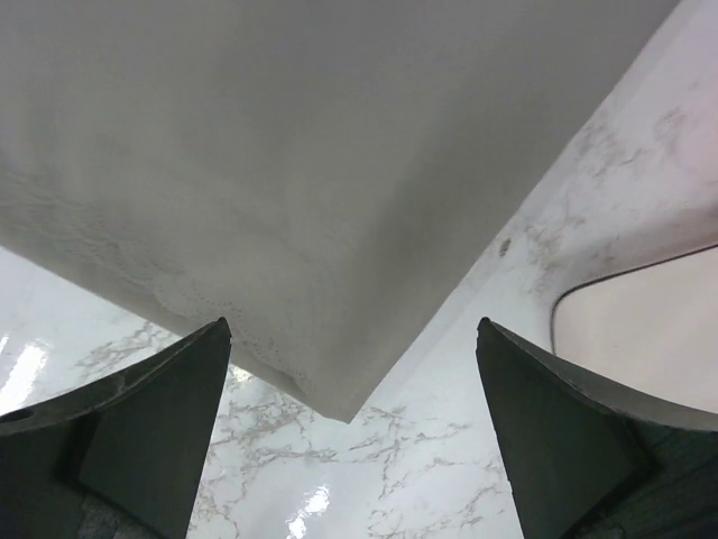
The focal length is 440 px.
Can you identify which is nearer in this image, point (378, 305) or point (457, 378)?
point (378, 305)

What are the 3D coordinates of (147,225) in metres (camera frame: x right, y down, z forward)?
(-0.124, -0.027, 0.257)

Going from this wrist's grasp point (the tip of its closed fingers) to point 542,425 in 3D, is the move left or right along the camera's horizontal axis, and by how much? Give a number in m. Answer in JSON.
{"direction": "right", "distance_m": 0.043}

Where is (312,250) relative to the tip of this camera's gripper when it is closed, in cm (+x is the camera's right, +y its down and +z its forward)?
(-2.5, -3.3, 12.0)

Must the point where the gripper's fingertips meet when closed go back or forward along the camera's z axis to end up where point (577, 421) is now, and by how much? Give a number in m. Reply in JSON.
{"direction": "back", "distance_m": 0.067}

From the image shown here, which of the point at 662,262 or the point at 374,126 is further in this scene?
the point at 662,262

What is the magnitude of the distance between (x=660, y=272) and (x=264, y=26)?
29.4 centimetres

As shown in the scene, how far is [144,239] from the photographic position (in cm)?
25.9

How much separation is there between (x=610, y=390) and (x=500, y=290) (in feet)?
0.691

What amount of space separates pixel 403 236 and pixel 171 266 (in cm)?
14.2

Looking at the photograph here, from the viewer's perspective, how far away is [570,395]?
0.276ft

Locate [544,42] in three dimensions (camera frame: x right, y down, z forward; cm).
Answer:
(10.4, -12.7, 24.1)

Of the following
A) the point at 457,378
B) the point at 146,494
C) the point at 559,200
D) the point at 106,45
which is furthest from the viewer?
the point at 457,378

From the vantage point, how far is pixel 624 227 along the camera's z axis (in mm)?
284

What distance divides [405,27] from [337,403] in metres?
0.237

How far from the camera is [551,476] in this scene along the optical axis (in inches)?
3.67

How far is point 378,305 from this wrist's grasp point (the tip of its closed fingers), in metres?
0.135

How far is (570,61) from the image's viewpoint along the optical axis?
24.5 cm

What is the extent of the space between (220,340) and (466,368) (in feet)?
0.698

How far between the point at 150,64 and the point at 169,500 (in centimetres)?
22.0

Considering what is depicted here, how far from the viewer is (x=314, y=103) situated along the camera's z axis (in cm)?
24.4

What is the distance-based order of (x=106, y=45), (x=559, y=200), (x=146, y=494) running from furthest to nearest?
(x=559, y=200)
(x=106, y=45)
(x=146, y=494)

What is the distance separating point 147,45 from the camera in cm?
23.0

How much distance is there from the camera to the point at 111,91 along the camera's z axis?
0.236 m

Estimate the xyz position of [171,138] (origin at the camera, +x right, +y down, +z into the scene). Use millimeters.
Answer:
(-104, -74, 245)

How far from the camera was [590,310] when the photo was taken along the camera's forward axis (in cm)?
30.1

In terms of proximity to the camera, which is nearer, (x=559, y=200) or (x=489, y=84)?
(x=489, y=84)
